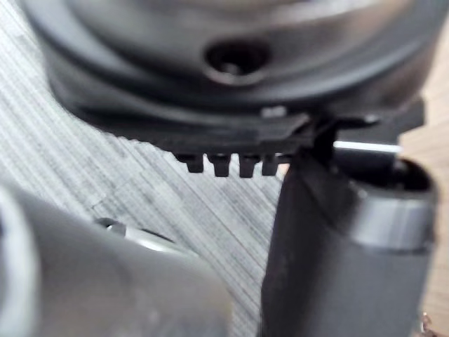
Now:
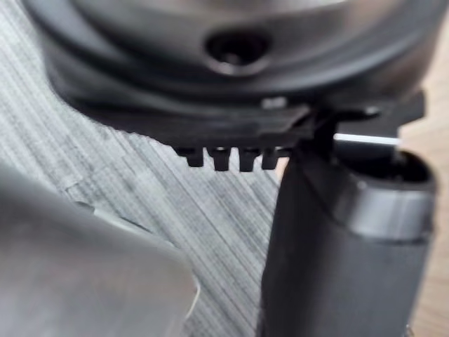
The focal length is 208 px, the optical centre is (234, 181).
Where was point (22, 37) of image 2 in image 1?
[38, 70]
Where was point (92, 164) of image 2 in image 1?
[114, 182]
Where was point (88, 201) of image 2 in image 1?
[112, 217]
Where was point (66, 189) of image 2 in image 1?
[93, 206]
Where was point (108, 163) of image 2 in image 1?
[128, 179]
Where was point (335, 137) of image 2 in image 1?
moved
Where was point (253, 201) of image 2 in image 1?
[265, 203]
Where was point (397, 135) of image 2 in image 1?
moved
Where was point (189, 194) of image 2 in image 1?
[204, 202]
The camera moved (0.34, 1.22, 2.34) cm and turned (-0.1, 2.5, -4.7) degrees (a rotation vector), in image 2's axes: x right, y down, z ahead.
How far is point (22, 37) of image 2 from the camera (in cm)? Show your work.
In image 1: (38, 70)
Lens distortion: too large to triangulate
Depth ≈ 42.0 cm
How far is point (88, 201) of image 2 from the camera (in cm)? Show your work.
In image 1: (112, 217)
Lens distortion: small
With the camera's turn undone = (112, 217) rotated by (0.1, -2.5, 4.7) degrees = (97, 207)
Parallax in x = 97 - 88 = 9 px, too small to triangulate
Depth ≈ 40.3 cm
